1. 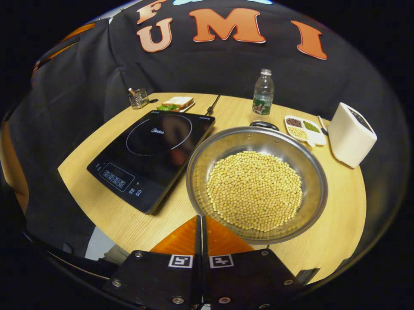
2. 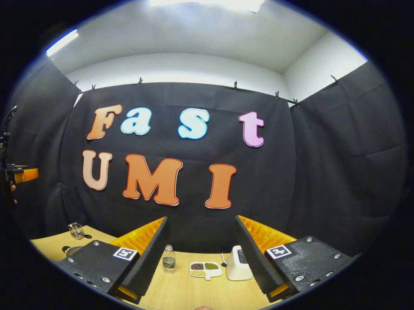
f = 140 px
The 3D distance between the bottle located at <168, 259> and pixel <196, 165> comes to 51.9 cm.
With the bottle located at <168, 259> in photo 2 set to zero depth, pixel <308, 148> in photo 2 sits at 31.4 cm.
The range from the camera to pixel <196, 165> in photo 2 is 69.4 cm.
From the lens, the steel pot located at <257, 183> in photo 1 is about 23.6 cm away.
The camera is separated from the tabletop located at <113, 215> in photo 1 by 19.9 cm.
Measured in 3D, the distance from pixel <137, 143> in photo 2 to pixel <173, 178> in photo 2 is 29.8 cm.
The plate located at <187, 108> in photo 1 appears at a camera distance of 48.5 cm.
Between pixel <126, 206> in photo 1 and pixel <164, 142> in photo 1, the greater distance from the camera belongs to pixel <164, 142> in photo 1.
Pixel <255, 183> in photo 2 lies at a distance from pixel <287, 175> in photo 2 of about 23.1 cm.
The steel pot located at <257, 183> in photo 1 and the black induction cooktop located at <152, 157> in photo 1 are 20.9 cm apart.
